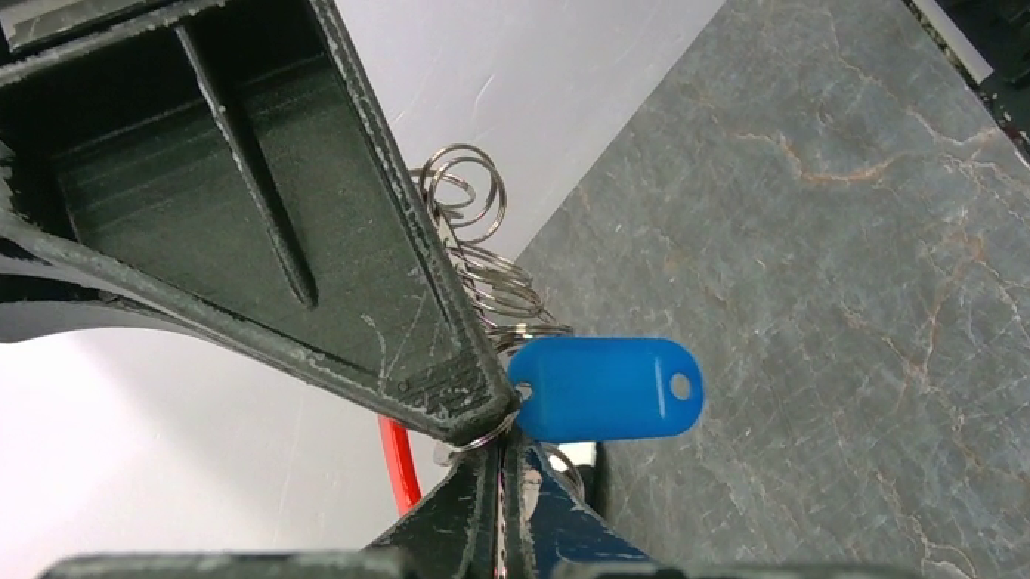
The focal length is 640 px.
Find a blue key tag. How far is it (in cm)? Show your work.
Pixel: (614, 387)
Opposite edges: (605, 338), (605, 439)
Apparent span = 439 - 338 = 101 px
Real span ≈ 2.0 cm
Distance from the camera = focal length · real span / apparent span = 640 · 2.0 / 101 = 12.7 cm
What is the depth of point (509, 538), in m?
0.09
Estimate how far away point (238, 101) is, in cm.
10.9
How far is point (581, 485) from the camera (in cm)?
58.2
